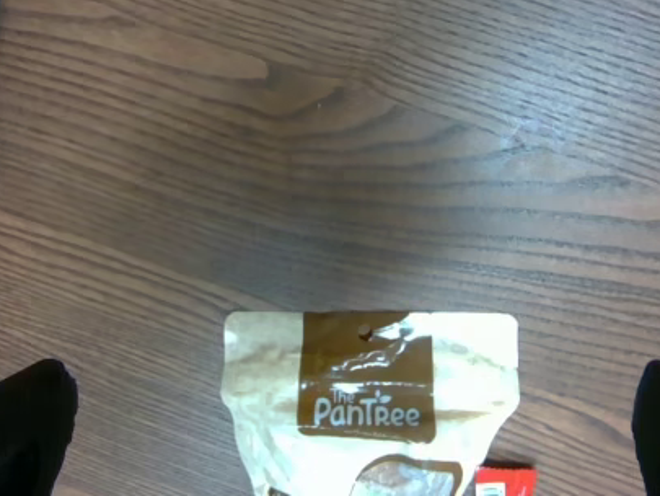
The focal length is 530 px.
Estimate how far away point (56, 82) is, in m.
0.280
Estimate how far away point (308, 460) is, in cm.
27.9
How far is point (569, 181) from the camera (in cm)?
26.4
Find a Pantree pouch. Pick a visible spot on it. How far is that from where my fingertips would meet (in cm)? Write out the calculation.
Where the fingertips would meet: at (341, 391), depth ≈ 9.5 cm
Pantree pouch: at (370, 395), depth ≈ 27.2 cm
Ahead = object depth − fingertip depth = 27.2 − 9.5 = 17.7 cm
Right of the fingertips ≈ 1.3 cm
Down from the fingertips ≈ 6.5 cm
Distance = √(ahead² + right² + down²) = √(17.7² + 1.3² + 6.5²) = 18.9 cm
